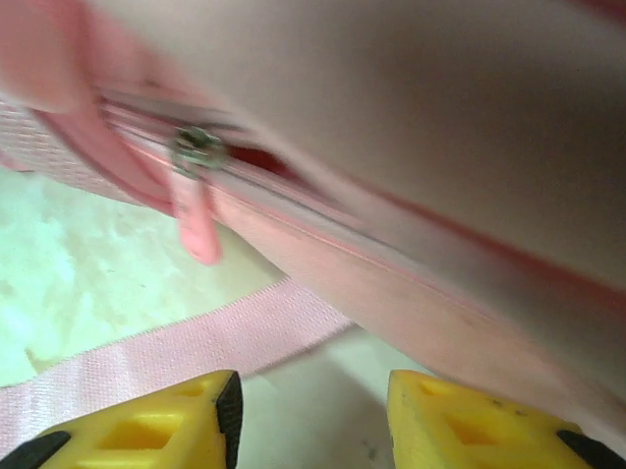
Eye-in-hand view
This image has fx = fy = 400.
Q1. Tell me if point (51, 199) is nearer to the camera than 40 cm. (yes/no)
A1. yes

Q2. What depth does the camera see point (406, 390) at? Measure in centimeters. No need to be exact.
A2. about 8 cm

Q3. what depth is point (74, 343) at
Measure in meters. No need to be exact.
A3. about 0.14 m

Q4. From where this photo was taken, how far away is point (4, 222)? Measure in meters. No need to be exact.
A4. about 0.17 m

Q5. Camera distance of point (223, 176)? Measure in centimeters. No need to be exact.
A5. about 9 cm

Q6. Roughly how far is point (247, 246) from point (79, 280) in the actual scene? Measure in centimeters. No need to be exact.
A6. about 7 cm

